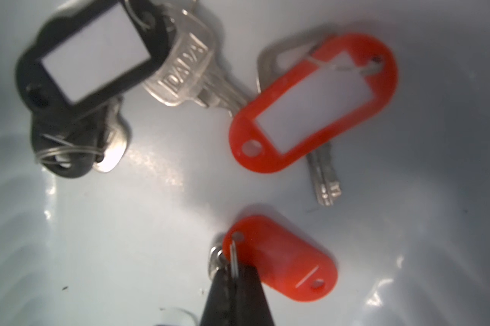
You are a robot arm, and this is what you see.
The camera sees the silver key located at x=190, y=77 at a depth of 73 millimeters.
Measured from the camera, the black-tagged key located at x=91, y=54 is 66 millimeters away.
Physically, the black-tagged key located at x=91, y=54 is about 43 millimeters in length.
